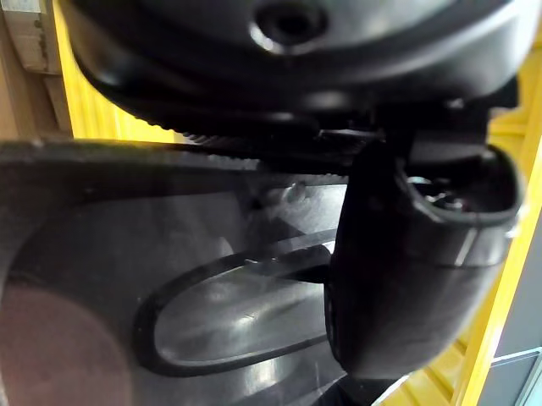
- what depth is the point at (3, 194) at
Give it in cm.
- Roughly 5.7 centimetres from the viewpoint.
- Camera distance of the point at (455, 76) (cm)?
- 4.3 centimetres or so.
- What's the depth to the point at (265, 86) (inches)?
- Looks like 1.8 inches.
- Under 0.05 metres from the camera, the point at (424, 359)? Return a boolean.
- false
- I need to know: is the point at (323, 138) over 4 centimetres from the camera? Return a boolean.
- true
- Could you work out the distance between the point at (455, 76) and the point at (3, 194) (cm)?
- My estimate is 9.6 centimetres.
